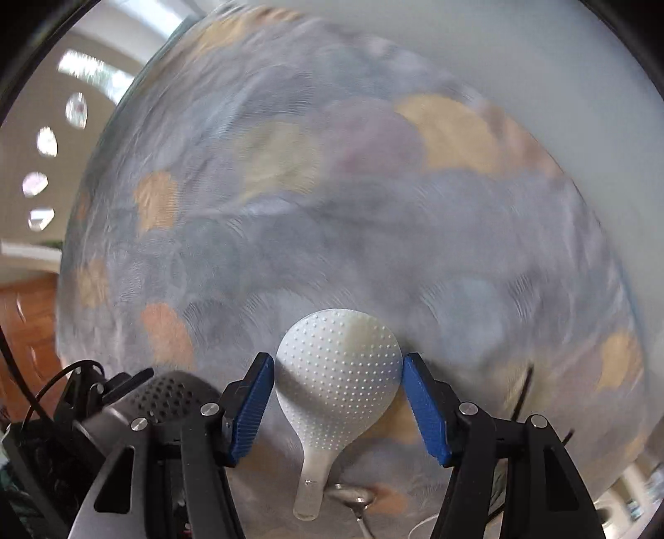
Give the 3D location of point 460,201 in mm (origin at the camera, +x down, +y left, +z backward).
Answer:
(-38, -52, -92)

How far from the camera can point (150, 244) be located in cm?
12.6

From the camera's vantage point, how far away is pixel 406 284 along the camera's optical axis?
0.335 feet

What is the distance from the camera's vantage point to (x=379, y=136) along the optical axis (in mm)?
93

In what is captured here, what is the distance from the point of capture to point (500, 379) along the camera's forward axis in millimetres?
100

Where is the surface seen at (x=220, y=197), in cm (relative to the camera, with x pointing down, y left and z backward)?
(-4.8, 5.7, -11.2)

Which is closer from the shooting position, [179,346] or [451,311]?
[451,311]

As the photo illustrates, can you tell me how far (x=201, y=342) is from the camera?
128 mm

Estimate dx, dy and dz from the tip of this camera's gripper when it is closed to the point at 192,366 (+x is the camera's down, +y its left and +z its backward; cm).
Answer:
(0.7, 8.7, -0.4)

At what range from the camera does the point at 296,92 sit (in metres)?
0.096

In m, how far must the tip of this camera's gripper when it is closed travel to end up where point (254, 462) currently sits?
0.094

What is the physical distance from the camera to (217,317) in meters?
0.123

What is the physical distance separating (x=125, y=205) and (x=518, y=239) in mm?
235

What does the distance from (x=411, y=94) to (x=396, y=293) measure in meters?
0.093

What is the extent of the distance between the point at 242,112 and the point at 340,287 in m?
0.105

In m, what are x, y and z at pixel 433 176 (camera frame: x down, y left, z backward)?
(-0.048, -0.041, -0.092)

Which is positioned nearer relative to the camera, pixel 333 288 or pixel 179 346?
pixel 333 288

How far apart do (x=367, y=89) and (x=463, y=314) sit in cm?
11.1

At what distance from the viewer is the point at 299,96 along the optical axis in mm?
96

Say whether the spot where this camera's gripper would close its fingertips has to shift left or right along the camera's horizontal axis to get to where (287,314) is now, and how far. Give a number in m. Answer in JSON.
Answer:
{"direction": "left", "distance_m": 0.022}

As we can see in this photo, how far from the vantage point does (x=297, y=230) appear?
107 millimetres

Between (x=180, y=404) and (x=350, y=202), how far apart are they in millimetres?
136

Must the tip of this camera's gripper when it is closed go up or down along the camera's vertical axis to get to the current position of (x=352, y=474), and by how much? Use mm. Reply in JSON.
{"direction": "down", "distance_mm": 71}

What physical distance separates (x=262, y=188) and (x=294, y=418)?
0.358 feet

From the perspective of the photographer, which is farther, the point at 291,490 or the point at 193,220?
the point at 291,490
